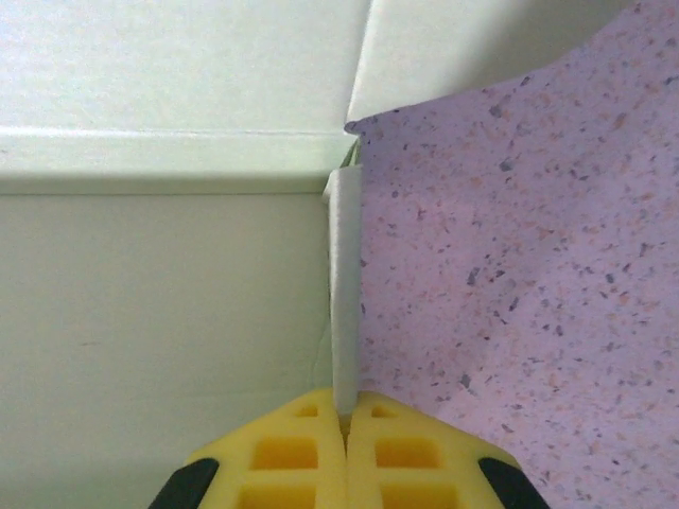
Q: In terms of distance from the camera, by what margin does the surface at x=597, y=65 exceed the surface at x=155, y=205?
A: 2.3 cm
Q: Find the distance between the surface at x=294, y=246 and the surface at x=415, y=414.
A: 5.7 cm
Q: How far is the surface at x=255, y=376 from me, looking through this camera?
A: 11.5 cm
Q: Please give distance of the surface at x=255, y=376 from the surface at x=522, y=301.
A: 8.5 cm
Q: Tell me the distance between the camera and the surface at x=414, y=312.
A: 12.6 cm
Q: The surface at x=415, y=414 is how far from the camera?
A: 7.8 cm
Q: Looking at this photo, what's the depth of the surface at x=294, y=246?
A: 11.6 cm
